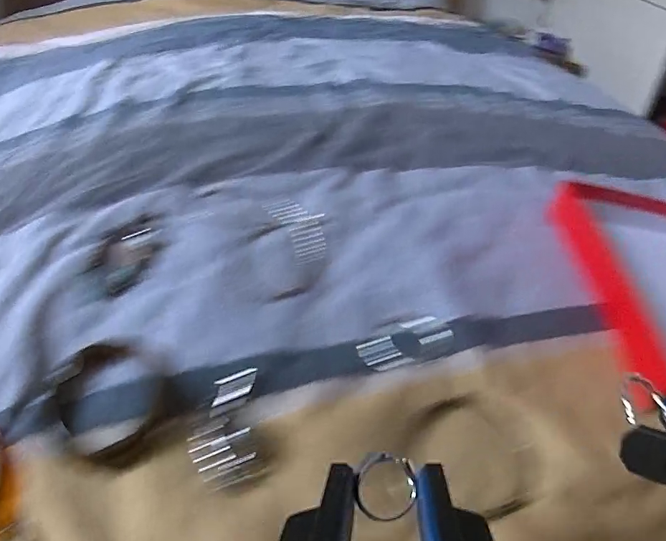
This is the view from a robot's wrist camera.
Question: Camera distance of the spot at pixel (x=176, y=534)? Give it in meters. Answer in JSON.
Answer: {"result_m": 0.154}

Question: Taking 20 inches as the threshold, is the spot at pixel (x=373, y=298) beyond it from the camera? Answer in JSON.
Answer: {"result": false}

